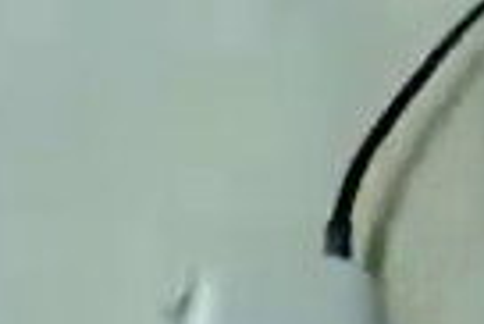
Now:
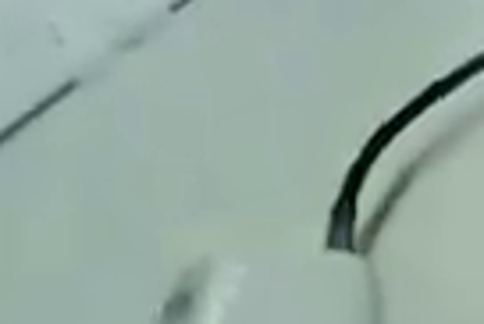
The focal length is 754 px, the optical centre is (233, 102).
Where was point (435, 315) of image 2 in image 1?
out of view
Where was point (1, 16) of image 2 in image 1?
out of view
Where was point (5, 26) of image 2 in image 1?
out of view
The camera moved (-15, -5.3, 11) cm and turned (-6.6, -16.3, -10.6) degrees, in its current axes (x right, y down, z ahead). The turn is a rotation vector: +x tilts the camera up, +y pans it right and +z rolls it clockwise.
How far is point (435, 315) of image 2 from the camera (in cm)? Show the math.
Same point in image 1: out of view, so can't triangulate
Estimated depth ≈ 15.0 cm
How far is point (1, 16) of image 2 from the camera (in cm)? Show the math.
Same point in image 1: out of view, so can't triangulate
Estimated depth ≈ 30.2 cm
